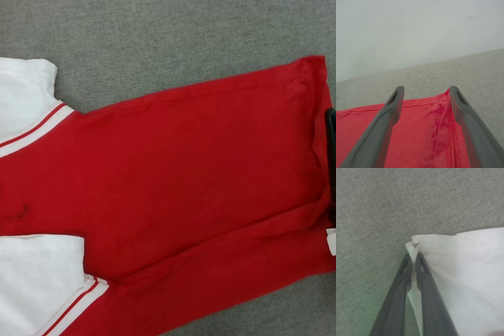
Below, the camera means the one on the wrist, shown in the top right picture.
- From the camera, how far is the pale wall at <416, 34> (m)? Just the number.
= 0.468
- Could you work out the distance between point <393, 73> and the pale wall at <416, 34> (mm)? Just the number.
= 213
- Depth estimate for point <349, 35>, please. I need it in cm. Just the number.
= 48.6
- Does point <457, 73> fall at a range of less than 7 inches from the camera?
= No
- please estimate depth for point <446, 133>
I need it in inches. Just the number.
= 5.6
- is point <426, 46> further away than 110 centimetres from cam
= No
